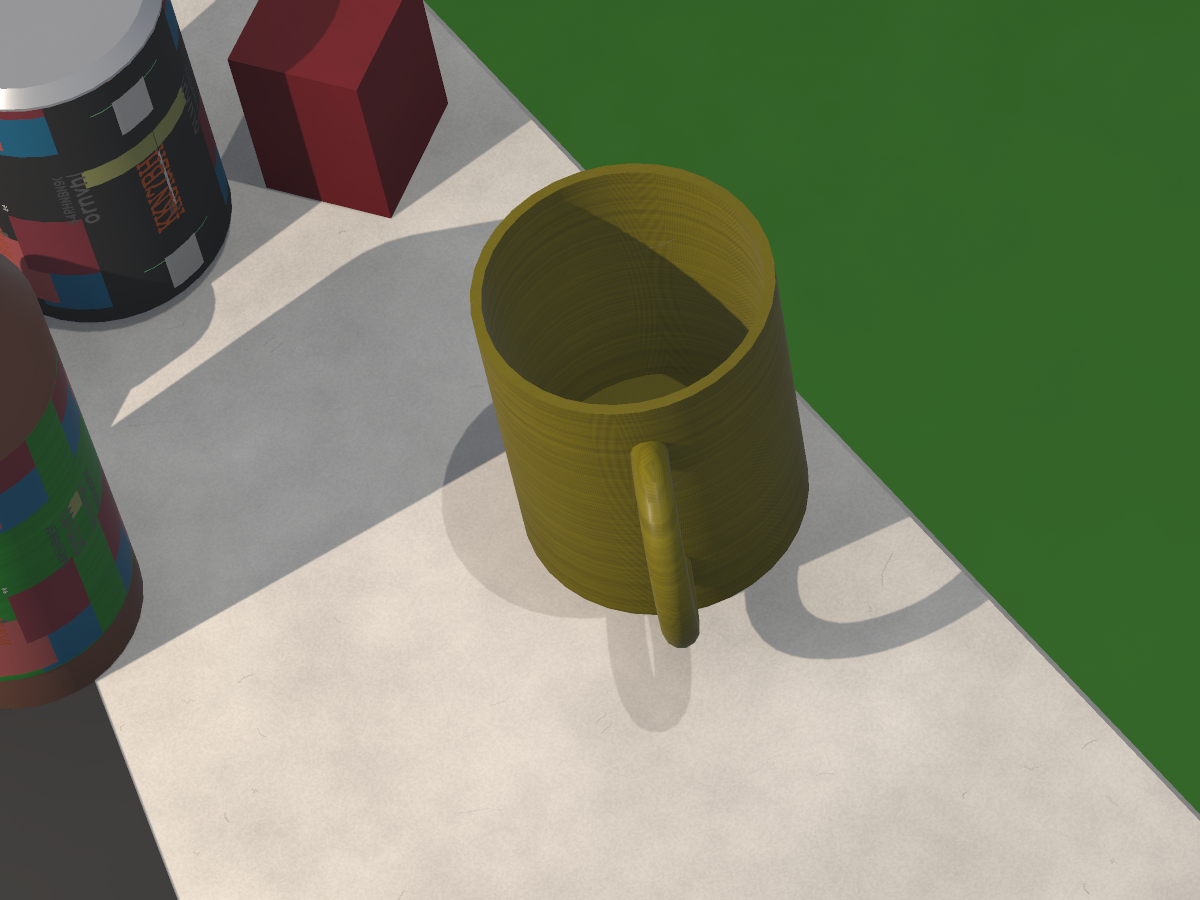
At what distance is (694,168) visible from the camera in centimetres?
239.8

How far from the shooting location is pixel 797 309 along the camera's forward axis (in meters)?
2.342

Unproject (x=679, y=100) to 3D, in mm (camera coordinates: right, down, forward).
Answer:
(40, -175, 2422)

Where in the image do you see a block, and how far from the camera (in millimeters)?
(339, 97), 1370 millimeters

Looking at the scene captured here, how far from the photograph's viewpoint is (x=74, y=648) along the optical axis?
1321 mm

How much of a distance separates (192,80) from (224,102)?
3.03 inches

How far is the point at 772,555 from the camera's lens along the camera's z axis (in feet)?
4.352

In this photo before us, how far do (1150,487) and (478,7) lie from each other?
453 millimetres

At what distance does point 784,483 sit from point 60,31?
0.766 ft

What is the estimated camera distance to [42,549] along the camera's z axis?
4.205 feet

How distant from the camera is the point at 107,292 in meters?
1.388

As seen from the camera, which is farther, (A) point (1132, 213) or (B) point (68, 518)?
(A) point (1132, 213)

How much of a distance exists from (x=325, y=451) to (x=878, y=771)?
19.2 centimetres

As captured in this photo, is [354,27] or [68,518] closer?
[68,518]

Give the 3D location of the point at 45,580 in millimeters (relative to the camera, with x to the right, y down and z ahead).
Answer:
(-148, 35, 1292)

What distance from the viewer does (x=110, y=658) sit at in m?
1.337

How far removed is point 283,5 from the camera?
1384 mm

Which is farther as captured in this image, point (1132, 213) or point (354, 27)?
point (1132, 213)
